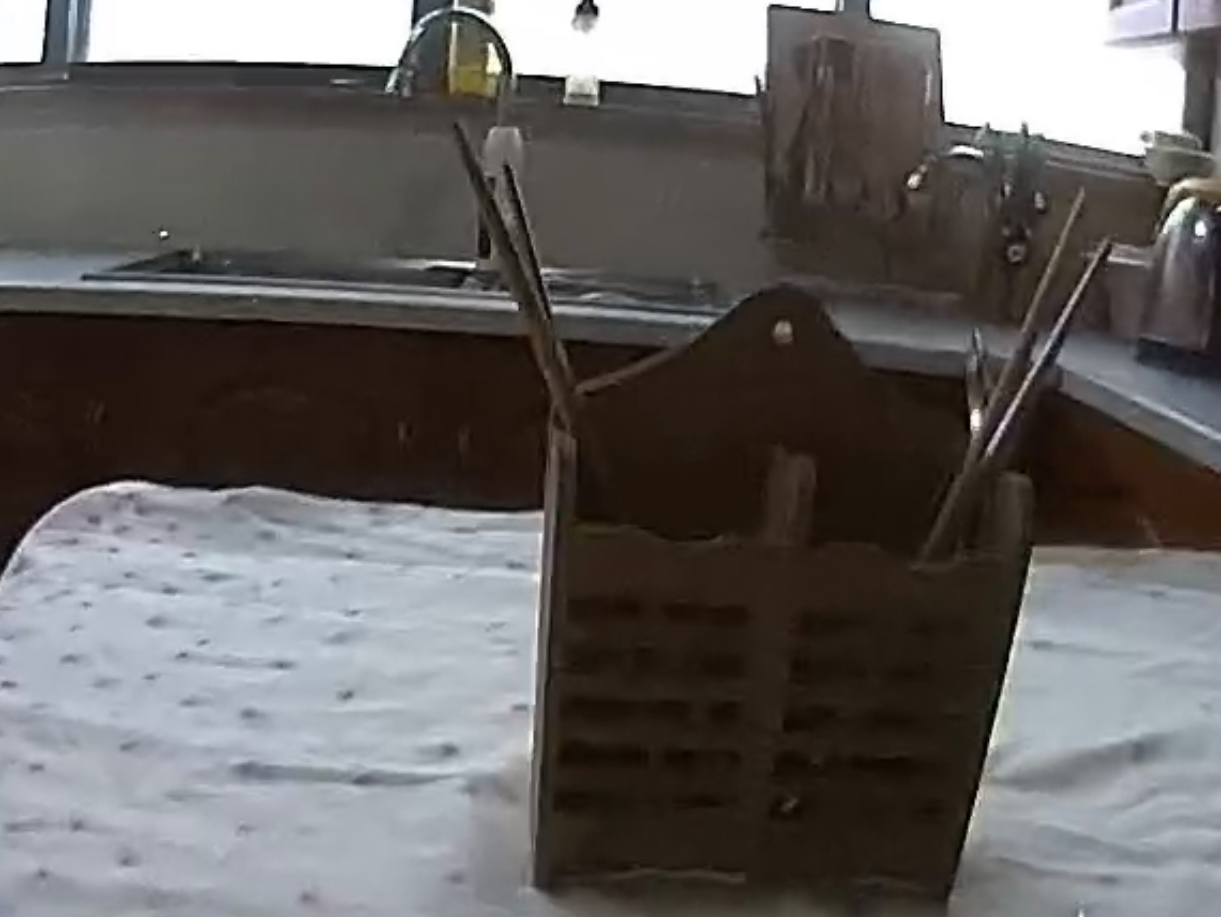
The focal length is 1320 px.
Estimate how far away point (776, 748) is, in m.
0.399
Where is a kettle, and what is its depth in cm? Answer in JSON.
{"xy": [1204, 247], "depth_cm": 142.9}
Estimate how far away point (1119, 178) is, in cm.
193.0
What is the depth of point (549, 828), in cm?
40.5
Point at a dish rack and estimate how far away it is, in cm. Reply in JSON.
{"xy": [763, 693], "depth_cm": 39.3}
